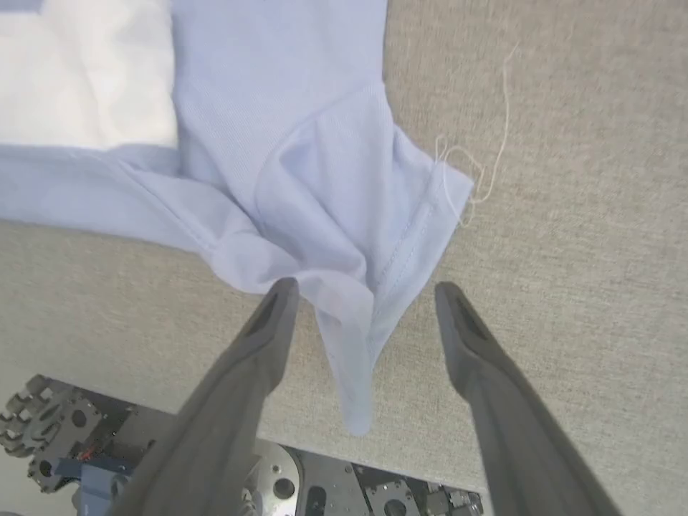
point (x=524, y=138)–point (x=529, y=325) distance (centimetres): 8.1
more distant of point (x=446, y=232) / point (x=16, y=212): point (x=16, y=212)
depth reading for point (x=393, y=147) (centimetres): 15.2
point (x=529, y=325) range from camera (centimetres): 15.4
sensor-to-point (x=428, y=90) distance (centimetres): 14.9
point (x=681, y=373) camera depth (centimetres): 14.5
